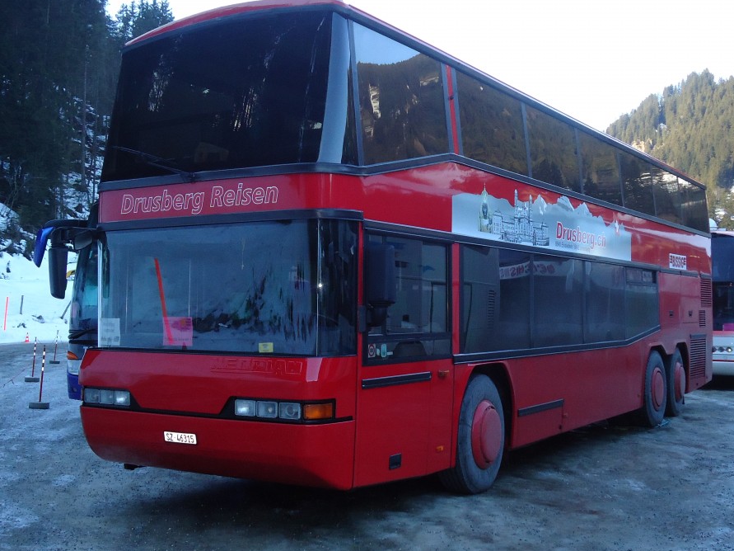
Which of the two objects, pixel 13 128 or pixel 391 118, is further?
pixel 13 128

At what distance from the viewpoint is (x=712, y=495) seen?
808 cm

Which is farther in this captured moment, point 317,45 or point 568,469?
point 568,469

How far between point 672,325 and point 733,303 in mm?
6470

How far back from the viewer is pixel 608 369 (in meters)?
11.3

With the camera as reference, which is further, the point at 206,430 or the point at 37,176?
the point at 37,176

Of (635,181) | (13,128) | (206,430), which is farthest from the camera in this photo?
(13,128)

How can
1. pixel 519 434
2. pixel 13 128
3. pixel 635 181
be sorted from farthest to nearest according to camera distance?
pixel 13 128, pixel 635 181, pixel 519 434

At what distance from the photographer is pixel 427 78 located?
7739mm

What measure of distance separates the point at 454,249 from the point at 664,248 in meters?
7.32

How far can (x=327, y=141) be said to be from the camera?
20.5ft

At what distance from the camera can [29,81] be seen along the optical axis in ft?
184

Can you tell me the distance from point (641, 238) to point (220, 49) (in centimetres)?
807

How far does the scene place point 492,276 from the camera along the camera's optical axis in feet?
27.5

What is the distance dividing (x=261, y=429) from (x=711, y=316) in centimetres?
1267

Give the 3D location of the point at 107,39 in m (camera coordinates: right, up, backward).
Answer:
(-24.46, 22.26, -78.30)

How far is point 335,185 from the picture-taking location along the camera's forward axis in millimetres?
6217

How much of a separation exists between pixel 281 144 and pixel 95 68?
2740 inches

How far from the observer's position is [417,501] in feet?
25.1

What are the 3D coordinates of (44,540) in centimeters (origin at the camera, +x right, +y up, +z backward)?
(-236, -193, -621)

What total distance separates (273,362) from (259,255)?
0.81 metres

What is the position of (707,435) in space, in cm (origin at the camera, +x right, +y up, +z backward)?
(489, -230, -1206)

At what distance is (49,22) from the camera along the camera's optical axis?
2473 inches
